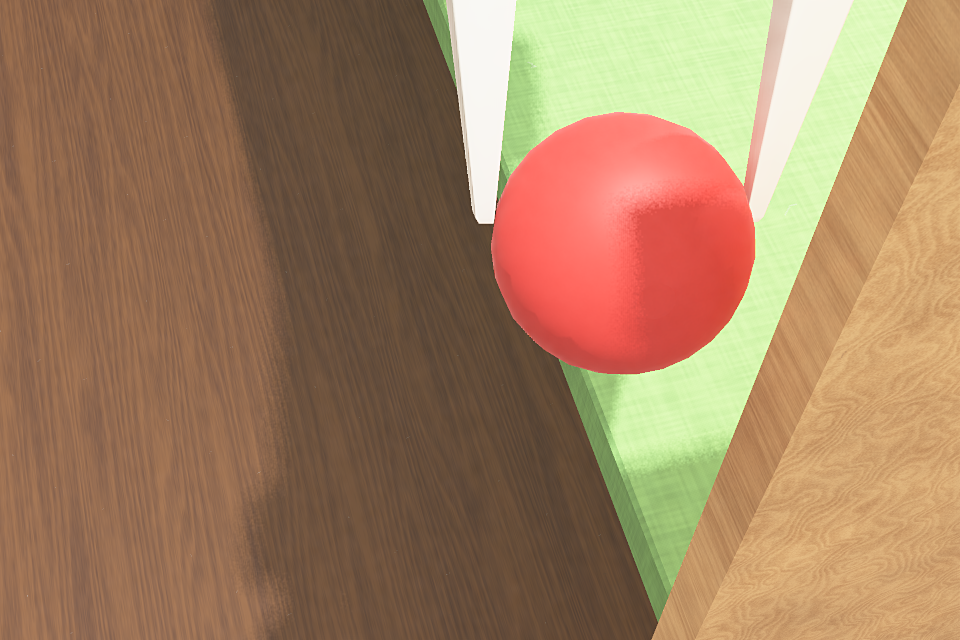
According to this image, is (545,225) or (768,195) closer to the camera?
(545,225)

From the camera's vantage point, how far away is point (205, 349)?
1.60 metres

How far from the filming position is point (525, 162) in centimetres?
34.2

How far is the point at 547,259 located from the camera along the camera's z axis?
325 millimetres

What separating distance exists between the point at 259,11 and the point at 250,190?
1.126ft

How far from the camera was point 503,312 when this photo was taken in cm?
164.5

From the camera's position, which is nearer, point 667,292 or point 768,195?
point 667,292

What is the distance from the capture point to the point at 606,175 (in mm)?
321

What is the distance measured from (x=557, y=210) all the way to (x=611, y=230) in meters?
0.01

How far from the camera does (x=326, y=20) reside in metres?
1.93

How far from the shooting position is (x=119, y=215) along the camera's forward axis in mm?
1711

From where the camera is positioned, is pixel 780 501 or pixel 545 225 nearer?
pixel 545 225

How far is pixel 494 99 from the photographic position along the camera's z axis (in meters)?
0.33

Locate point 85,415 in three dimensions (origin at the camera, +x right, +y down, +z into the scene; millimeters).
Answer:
(-467, 113, 1542)

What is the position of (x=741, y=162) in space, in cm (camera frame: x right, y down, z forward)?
(12.2, -7.3, 60.7)

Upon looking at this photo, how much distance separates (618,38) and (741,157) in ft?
0.31

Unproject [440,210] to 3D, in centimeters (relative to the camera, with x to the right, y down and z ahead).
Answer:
(-5.3, -14.6, 173.4)

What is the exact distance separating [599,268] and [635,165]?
1.07 inches

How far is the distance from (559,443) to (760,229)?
0.98 m

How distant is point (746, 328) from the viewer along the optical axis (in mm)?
555
